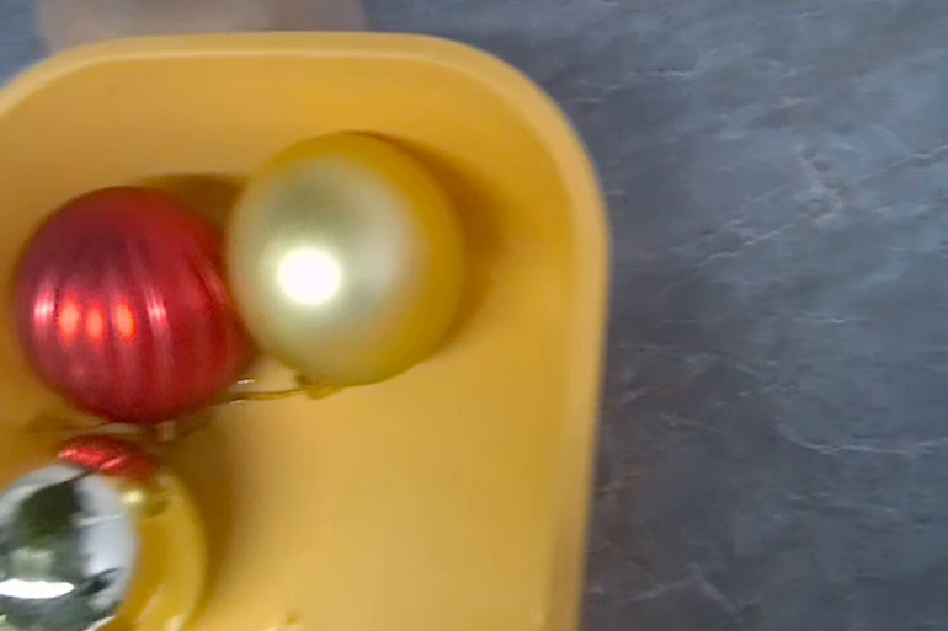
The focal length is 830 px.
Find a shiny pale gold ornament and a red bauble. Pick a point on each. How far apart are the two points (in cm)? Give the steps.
Shiny pale gold ornament: at (349, 263), depth ≈ 19.2 cm
Red bauble: at (127, 320), depth ≈ 20.2 cm
Offset in the image plane ≈ 5.7 cm
Depth offset = 20.2 - 19.2 = 1.0 cm
Distance = sqrt(offset in the image plane^2 + depth offset^2) = sqrt(5.7^2 + 1.0^2) = 5.8 cm
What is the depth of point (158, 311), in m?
0.203
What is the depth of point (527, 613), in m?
0.214
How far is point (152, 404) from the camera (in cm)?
21.2
